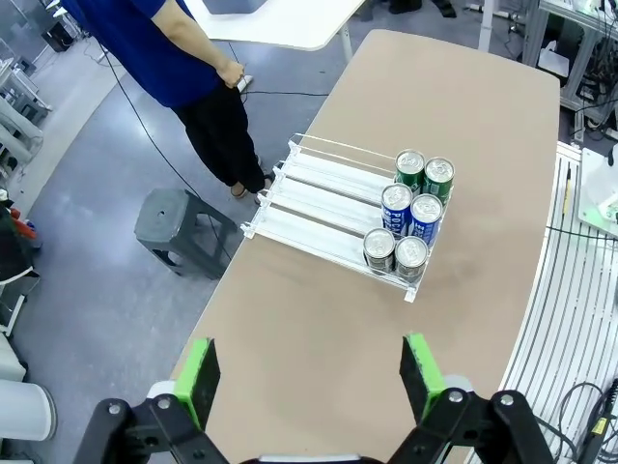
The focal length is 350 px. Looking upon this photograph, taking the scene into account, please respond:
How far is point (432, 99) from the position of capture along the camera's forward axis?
788mm

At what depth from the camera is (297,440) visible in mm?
566

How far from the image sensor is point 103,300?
182.0 cm

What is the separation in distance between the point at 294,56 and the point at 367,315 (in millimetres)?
2217

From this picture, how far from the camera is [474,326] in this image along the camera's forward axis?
579 millimetres

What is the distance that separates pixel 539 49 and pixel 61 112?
4.168 meters

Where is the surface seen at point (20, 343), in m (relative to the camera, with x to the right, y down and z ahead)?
(-2.141, 0.809, 1.832)

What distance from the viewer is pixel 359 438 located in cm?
54.6

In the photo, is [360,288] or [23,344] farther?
[23,344]

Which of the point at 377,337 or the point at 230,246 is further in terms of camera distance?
the point at 230,246

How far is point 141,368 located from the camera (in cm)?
160.2

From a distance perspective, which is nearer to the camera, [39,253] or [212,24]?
[212,24]

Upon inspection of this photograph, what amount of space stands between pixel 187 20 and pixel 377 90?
56.2 cm

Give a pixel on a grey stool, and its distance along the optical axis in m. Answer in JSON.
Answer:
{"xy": [183, 227], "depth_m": 1.418}

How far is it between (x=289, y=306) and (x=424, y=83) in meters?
0.643

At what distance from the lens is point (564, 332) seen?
634 millimetres

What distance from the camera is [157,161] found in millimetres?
2151

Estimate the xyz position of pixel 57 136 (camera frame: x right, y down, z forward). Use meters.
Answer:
(-2.504, -0.961, 2.706)
